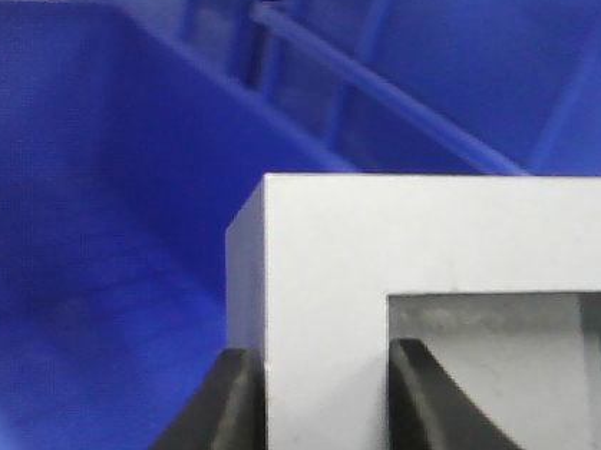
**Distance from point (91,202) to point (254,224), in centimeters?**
around 53.5 cm

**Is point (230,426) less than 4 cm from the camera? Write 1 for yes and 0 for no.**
0

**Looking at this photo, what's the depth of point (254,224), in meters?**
around 0.127 m

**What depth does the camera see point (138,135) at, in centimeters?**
around 60.7 cm

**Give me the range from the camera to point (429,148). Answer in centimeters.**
around 60.5 cm

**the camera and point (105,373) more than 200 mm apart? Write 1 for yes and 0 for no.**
1

